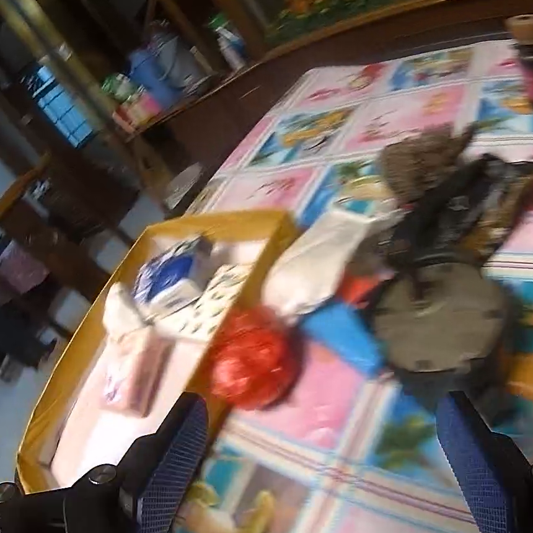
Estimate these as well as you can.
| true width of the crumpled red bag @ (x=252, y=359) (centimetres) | 5.6 |
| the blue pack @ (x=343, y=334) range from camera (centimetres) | 21.7 |
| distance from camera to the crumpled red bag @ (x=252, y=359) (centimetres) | 22.2 |
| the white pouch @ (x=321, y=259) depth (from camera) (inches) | 9.3 |
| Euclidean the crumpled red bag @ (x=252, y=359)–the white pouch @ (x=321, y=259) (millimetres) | 74 |
